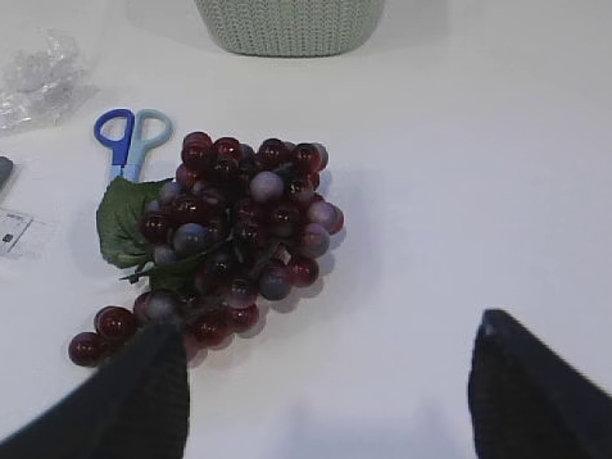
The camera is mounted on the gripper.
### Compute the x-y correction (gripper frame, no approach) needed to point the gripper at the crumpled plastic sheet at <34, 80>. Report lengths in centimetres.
21.7 to the left, 4.6 down

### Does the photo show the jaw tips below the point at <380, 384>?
no

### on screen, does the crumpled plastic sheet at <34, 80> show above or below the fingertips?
above

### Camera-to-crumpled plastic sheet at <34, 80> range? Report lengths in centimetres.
48.6

